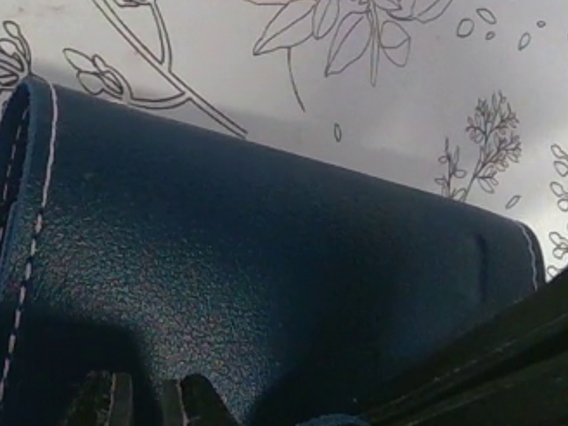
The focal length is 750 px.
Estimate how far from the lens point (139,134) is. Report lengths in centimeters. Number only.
10.3
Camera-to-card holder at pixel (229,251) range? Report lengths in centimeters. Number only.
10.9
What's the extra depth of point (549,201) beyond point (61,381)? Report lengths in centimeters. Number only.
9.7
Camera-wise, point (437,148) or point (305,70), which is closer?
point (305,70)
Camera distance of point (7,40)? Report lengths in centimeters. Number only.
10.5
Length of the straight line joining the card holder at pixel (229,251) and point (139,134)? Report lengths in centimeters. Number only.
2.1
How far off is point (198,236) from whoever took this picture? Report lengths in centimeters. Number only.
10.6
